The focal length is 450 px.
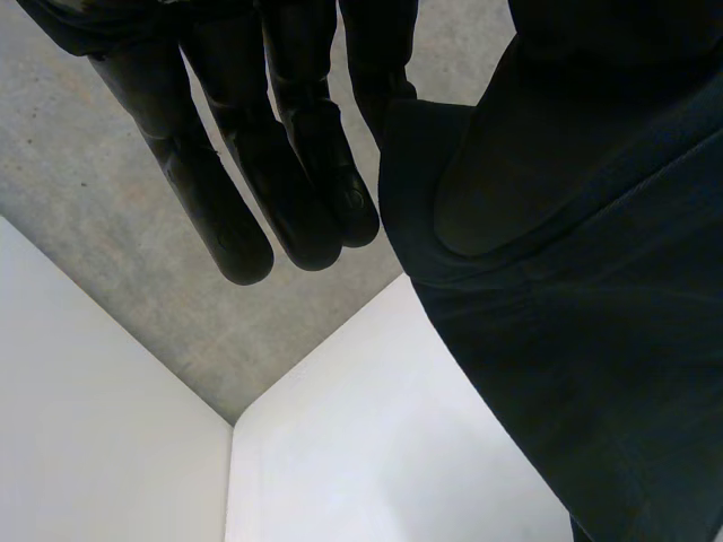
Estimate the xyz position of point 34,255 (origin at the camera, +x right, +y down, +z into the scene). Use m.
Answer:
(-0.510, -0.030, 0.683)

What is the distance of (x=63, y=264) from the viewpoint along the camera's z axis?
2.355 ft

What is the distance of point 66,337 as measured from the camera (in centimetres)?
61.0

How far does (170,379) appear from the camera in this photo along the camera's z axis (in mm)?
758

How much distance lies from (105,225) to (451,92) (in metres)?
0.644

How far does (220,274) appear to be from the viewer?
78.3 centimetres

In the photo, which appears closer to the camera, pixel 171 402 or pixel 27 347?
pixel 27 347

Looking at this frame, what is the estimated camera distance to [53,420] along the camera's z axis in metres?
0.493

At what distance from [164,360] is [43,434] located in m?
0.317

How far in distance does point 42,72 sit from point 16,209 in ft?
0.694

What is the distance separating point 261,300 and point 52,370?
1.112 feet

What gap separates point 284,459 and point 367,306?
0.322m

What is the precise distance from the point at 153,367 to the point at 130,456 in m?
0.216

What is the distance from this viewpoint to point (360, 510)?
1.443 ft

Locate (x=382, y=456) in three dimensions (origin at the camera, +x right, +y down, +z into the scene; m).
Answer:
(0.022, 0.200, 0.485)

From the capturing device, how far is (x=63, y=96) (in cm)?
67.1

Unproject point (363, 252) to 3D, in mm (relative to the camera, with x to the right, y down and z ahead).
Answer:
(1, -42, 835)

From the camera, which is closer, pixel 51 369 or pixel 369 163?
pixel 51 369

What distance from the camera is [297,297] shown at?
2.701 feet

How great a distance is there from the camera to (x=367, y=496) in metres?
0.452
